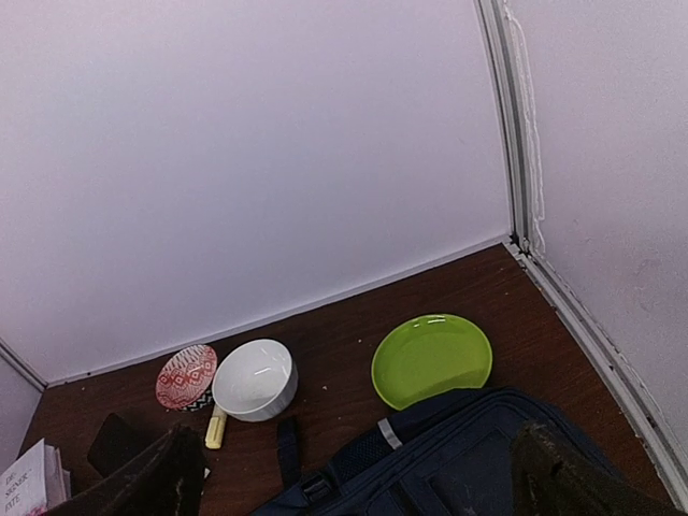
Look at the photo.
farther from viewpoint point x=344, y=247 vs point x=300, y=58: Point x=344, y=247
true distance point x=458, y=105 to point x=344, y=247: 279 mm
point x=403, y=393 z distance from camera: 418 mm
